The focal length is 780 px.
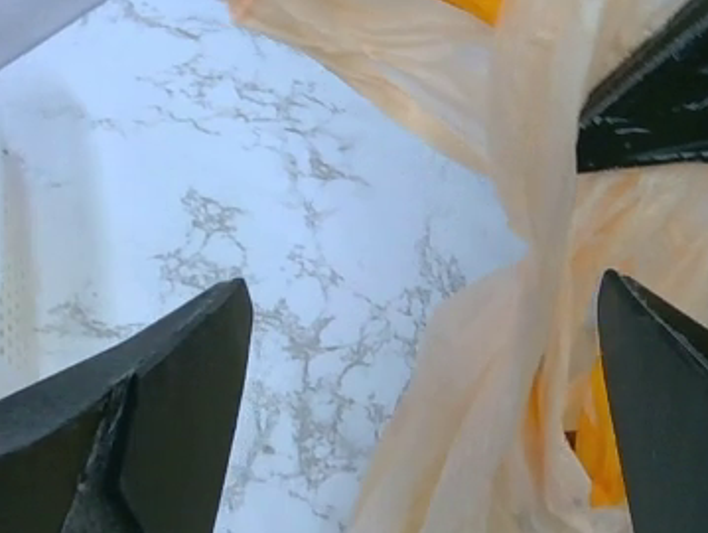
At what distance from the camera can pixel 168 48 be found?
0.611m

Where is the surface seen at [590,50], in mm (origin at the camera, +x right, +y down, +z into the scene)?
(43, -39, 134)

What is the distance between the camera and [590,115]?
0.164 m

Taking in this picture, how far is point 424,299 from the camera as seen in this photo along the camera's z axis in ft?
1.532

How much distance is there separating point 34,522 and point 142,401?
24mm

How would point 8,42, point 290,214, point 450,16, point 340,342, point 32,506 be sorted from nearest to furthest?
point 32,506 < point 450,16 < point 340,342 < point 290,214 < point 8,42

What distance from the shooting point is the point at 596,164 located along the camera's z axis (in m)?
0.174

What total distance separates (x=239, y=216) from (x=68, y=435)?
0.449m

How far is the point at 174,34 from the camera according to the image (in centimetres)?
61.7

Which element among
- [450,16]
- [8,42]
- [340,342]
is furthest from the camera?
[8,42]

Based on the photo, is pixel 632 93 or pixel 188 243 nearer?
pixel 632 93

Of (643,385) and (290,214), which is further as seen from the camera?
(290,214)

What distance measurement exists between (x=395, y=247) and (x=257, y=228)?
0.314ft

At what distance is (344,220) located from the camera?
0.505m

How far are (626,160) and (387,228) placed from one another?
324 millimetres

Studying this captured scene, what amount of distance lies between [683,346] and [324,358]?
0.372 meters

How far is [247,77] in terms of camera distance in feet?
1.897

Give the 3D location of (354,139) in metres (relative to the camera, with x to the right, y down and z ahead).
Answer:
(0.001, -0.088, 0.530)

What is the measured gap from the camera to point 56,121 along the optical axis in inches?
23.79

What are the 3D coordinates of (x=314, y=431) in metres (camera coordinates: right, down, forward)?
(-0.021, 0.092, 0.450)

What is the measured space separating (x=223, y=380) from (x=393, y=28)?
0.072 meters

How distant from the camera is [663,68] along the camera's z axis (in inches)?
6.05
